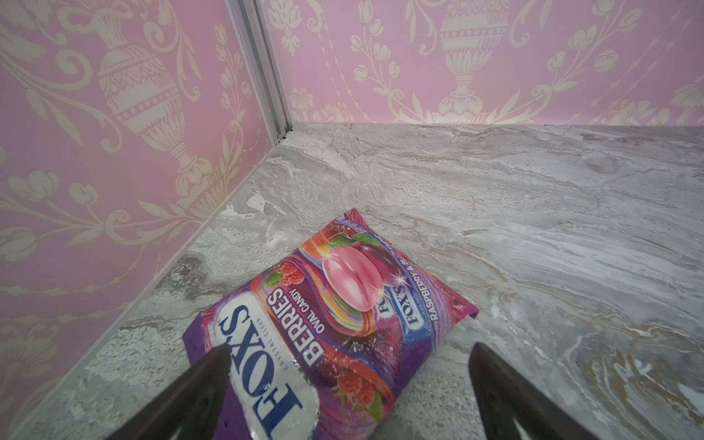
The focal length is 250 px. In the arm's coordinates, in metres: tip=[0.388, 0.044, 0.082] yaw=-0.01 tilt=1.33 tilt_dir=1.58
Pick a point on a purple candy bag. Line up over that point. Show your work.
Purple candy bag: at (342, 297)
Going straight down, the gripper lands at: (357, 398)
Offset right in the image ~ -0.007 m
Offset up in the image ~ 0.047 m
Image right, in the arm's axes = (cos(yaw), sin(yaw)) = (cos(-0.01), sin(-0.01)) = (1.000, -0.010)
Image up, in the arm's axes = (-sin(yaw), cos(yaw)) = (0.010, 1.000)
Move = offset right * image right + offset up * image up = -0.007 * (1.000, -0.010) + 0.047 * (0.010, 1.000) = (-0.007, 0.047) m
New position = tip + move = (0.388, 0.044) + (-0.007, 0.047) = (0.381, 0.091) m
Distance to move = sqrt((-0.007)**2 + 0.047**2) = 0.048 m
Lined up already (within 0.02 m)? 0.048 >= 0.02, so no
